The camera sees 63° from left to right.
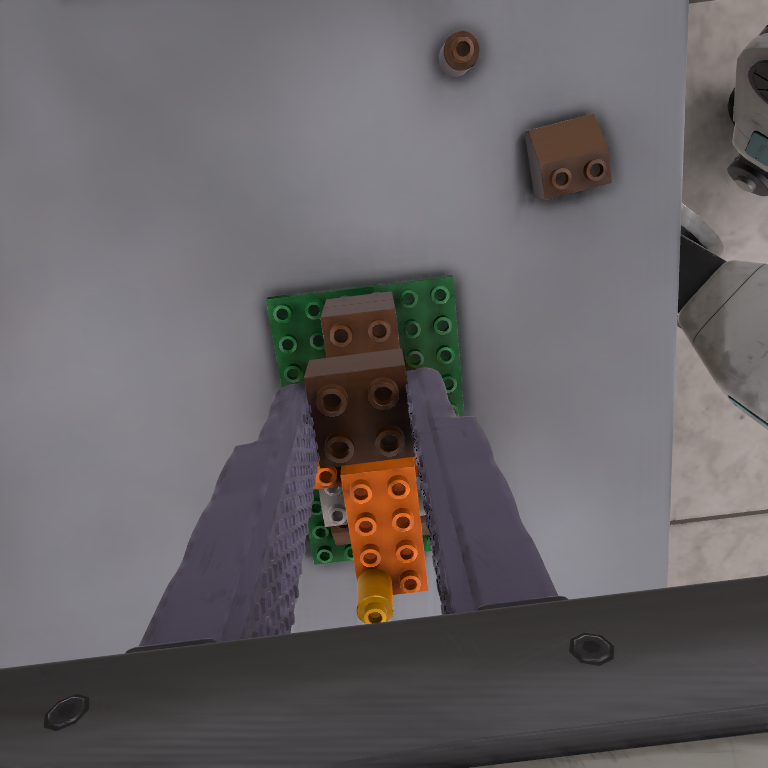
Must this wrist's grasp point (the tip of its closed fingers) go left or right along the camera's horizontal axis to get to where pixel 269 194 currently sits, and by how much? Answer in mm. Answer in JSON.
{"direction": "left", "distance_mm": 49}

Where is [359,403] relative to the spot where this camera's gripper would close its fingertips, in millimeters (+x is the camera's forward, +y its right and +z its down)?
(-13, 0, -3)

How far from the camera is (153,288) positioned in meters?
0.317

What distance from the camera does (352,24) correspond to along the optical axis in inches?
11.06

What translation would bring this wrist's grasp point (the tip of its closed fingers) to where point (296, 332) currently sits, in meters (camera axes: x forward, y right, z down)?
(0.112, -0.038, -0.035)

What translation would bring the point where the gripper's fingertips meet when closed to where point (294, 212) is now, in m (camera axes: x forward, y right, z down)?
(0.099, -0.037, -0.093)

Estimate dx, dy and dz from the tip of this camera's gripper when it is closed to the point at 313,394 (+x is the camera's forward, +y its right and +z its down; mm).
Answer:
(-14, -15, -5)

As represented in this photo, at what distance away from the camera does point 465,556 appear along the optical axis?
10.4 cm

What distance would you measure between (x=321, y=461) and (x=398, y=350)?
0.045 metres

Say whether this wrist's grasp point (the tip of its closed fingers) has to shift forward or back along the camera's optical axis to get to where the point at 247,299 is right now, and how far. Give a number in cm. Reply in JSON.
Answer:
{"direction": "forward", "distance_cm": 11.2}

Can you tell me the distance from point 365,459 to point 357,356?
3.4 cm

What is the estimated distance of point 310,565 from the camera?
0.374m

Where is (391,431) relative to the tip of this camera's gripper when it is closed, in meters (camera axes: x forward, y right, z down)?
(-0.014, 0.010, 0.006)

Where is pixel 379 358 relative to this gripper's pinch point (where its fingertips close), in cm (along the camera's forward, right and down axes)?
(-0.7, 0.6, -1.7)

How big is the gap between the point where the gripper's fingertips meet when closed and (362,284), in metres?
0.127

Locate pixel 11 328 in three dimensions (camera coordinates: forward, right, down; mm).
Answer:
(322, -193, -29)

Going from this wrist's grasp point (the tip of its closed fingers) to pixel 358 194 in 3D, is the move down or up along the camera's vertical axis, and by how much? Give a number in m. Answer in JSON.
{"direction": "up", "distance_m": 0.102}

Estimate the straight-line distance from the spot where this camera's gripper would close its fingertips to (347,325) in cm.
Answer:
6.1

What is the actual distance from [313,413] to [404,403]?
0.095 ft

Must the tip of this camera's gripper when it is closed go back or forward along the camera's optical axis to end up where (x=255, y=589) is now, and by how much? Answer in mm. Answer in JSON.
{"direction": "back", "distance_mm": 104}
